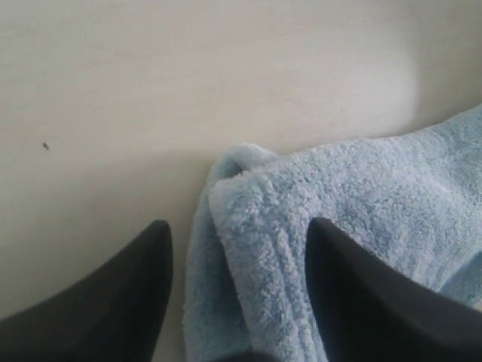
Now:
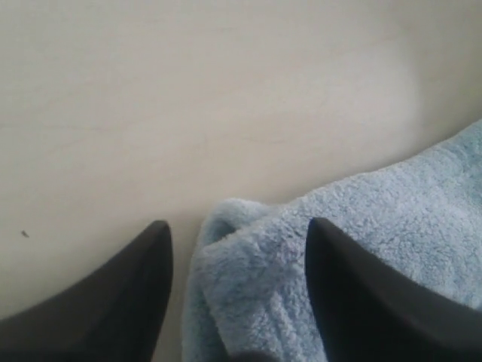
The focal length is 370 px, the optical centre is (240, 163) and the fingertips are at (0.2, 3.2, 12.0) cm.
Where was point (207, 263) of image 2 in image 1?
[223, 194]
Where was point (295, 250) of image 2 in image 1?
[303, 195]
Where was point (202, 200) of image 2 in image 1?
[214, 143]
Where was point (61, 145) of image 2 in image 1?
[87, 64]
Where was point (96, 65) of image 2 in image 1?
out of view
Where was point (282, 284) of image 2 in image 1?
[289, 223]
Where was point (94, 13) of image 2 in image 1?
out of view
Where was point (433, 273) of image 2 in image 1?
[418, 237]
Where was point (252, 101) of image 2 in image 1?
[266, 56]
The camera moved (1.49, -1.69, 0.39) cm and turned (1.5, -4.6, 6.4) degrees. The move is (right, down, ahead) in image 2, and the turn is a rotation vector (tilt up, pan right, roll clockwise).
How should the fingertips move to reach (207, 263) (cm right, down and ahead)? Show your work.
Match in image 1: (223, 194)
Lens distortion: small
With the camera's turn undone = (223, 194) rotated by (-1.5, 4.6, -6.4) degrees = (257, 204)
Shift in y = 204 - 263 = -59 px
Pixels from centre = 204 - 163 = 41 px
Depth = (focal length * move down - pixels from centre * move ahead) / shift = (370 * (-1.69) - 41 * 0.39) / (-59) = (-625.3 - 15.99) / (-59) = -641.29 / (-59) = 10.9 cm
Right of the camera = (x - centre x) * depth / focal length = (207 - 240) * 10.9 / 370 = -1.0 cm
Down from the camera = (y - centre y) * depth / focal length = (263 - 163) * 10.9 / 370 = 2.9 cm
From the fingertips = (right, down, depth) - fingertips = (-1.0, 2.9, 10.9) - (0.2, 3.2, 12.0) = (-1.2, -0.3, -1.1) cm
Would the fingertips close on that exact spot? yes
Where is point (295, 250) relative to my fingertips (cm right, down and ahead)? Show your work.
Match in image 1: (303, 195)
Lens distortion: small
With the camera's turn undone = (303, 195) rotated by (-1.5, 4.6, -6.4) degrees = (338, 196)
Shift in y = 196 - 250 = -54 px
Pixels from centre = 196 - 163 = 33 px
Depth = (focal length * move down - pixels from centre * move ahead) / shift = (370 * (-1.69) - 33 * 0.39) / (-54) = (-625.3 - 12.87) / (-54) = -638.17 / (-54) = 11.8 cm
Right of the camera = (x - centre x) * depth / focal length = (295 - 240) * 11.8 / 370 = 1.8 cm
Down from the camera = (y - centre y) * depth / focal length = (250 - 163) * 11.8 / 370 = 2.8 cm
From the fingertips = (right, down, depth) - fingertips = (1.8, 2.8, 11.8) - (0.2, 3.2, 12.0) = (1.6, -0.4, -0.2) cm
Would the fingertips close on that exact spot? yes
